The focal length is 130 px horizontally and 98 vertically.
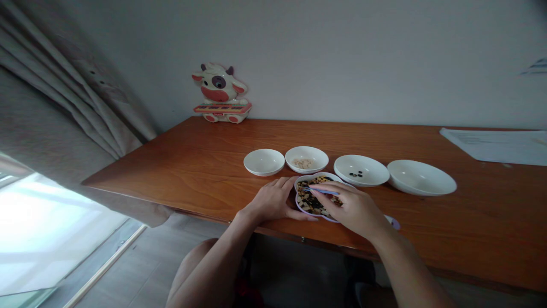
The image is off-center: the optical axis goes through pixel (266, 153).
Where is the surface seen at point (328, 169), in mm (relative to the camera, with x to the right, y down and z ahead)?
(190, 66, 404)

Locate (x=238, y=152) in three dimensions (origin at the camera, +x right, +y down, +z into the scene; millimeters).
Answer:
(-106, -3, 504)

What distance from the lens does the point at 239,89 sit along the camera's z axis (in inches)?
23.07

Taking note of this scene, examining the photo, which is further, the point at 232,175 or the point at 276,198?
the point at 232,175

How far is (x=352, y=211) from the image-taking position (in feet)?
0.703

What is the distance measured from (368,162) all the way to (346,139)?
18.3cm

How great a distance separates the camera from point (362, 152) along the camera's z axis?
45.1 centimetres

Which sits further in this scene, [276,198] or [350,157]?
[350,157]

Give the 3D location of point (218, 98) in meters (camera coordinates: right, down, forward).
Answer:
(-0.226, -0.341, 0.620)

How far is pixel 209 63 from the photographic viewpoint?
0.523 meters

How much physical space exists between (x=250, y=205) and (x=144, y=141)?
0.660 meters

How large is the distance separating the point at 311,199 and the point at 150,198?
1.449ft

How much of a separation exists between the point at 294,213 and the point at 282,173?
150mm

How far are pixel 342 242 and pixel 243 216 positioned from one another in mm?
206

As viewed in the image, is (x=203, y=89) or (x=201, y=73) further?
(x=203, y=89)

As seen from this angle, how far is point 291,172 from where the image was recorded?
0.399 metres

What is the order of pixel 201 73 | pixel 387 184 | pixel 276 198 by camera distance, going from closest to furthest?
pixel 276 198 → pixel 387 184 → pixel 201 73

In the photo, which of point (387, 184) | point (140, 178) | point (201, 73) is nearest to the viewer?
point (387, 184)

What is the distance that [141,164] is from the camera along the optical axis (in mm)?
505

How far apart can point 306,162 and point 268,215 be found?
0.230m

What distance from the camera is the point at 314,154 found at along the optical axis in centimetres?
40.1

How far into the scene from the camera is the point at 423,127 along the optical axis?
521mm

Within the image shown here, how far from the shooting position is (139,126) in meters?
0.577
